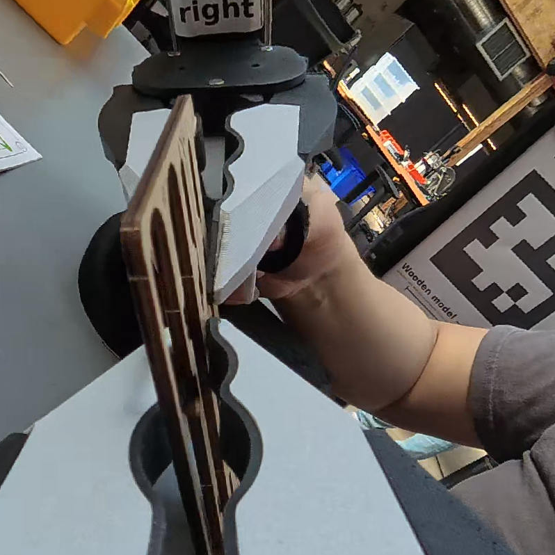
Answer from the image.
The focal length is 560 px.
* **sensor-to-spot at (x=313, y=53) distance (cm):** 241
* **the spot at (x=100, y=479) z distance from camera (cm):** 8
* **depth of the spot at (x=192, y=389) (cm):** 11
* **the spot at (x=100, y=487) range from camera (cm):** 8
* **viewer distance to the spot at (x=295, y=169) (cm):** 19
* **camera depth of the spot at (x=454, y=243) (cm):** 77
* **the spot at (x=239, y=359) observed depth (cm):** 11
